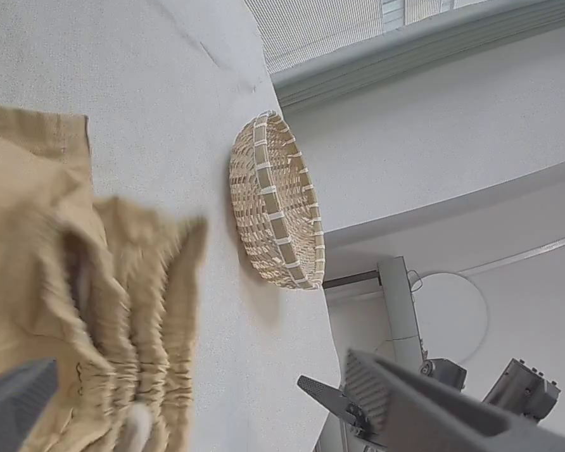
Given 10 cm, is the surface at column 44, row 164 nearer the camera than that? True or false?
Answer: False.
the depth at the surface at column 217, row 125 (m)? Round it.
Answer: 0.47
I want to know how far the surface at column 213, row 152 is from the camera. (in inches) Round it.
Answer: 17
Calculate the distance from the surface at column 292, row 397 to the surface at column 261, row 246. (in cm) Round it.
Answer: 28
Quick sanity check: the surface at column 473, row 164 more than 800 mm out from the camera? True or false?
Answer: True.
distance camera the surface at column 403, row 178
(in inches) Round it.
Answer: 71
